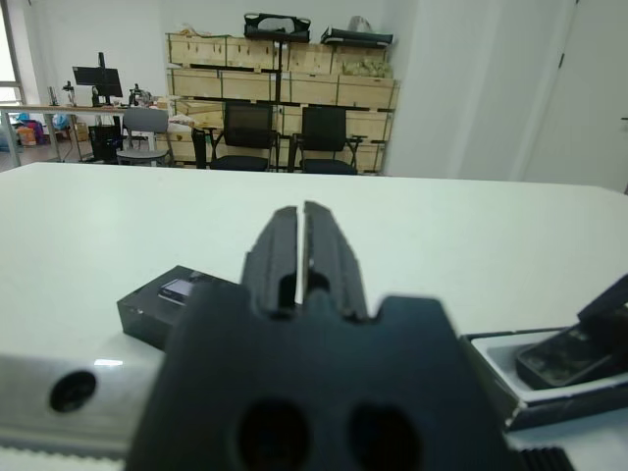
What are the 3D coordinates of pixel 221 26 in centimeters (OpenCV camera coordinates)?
(-78.9, -213.5, 291.1)

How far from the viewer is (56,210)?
395mm

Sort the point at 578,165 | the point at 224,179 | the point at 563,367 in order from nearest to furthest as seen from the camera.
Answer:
the point at 563,367
the point at 224,179
the point at 578,165

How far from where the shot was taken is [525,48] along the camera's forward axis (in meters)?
2.171

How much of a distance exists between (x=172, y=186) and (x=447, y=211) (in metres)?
0.487

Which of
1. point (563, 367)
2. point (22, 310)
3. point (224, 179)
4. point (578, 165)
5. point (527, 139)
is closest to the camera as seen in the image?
point (563, 367)

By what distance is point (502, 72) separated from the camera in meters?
2.256

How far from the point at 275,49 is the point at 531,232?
2.918m

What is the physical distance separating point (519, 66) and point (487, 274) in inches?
110.85

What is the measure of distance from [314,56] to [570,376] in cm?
314.5

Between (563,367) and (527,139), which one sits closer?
(563,367)

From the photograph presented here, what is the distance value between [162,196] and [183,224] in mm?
133

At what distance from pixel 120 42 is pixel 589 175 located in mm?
4450

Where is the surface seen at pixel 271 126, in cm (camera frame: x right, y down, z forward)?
(-25.3, -101.4, 262.6)

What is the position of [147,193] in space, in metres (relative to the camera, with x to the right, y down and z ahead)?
(-0.253, -0.073, 0.482)

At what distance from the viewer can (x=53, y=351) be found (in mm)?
180

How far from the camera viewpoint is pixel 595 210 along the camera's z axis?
1.766ft

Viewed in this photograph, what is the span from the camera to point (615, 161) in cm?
161.7

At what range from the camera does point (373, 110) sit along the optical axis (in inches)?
106.93

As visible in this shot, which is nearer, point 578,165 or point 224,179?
point 224,179

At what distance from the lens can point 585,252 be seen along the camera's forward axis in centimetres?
36.0

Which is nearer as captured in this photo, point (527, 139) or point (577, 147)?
point (577, 147)

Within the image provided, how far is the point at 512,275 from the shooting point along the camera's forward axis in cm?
29.9
